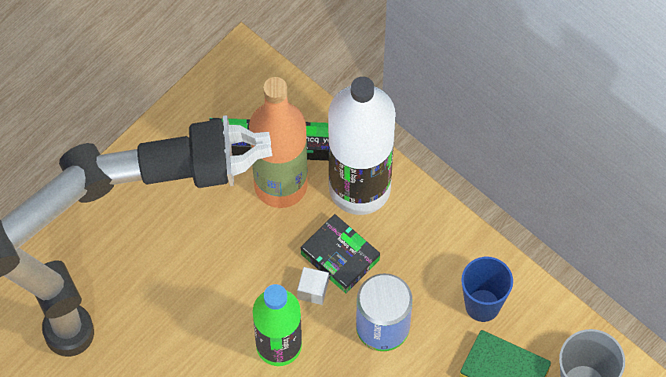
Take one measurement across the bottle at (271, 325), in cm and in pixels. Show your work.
True size ≈ 6.1 cm
Endpoints: (254, 326), (300, 324)
Apparent size = sqrt((300 - 254)^2 + (326 - 324)^2) = 46 px
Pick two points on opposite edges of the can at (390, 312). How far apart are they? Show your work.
True size ≈ 7.2 cm
Endpoints: (357, 311), (411, 313)
Apparent size = sqrt((411 - 357)^2 + (313 - 311)^2) = 54 px
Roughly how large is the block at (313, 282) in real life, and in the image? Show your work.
True size ≈ 4.3 cm
Endpoints: (309, 301), (316, 270)
Apparent size = sqrt((316 - 309)^2 + (301 - 270)^2) = 32 px
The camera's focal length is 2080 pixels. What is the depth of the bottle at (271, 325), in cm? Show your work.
Depth = focal length * true size / apparent size = 2080 * 6.1 / 46 = 275.8 cm
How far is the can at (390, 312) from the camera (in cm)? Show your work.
Depth = focal length * true size / apparent size = 2080 * 7.2 / 54 = 277.3 cm
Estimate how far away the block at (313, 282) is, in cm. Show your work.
Depth = focal length * true size / apparent size = 2080 * 4.3 / 32 = 279.5 cm
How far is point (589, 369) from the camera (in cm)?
282.2
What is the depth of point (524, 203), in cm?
373.3
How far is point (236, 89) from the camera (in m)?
3.001
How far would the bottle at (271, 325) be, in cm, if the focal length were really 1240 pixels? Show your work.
Depth = focal length * true size / apparent size = 1240 * 6.1 / 46 = 164.4 cm
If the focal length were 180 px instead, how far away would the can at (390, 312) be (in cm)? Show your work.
Depth = focal length * true size / apparent size = 180 * 7.2 / 54 = 24.0 cm
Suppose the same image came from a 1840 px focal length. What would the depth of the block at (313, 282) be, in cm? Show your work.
Depth = focal length * true size / apparent size = 1840 * 4.3 / 32 = 247.2 cm
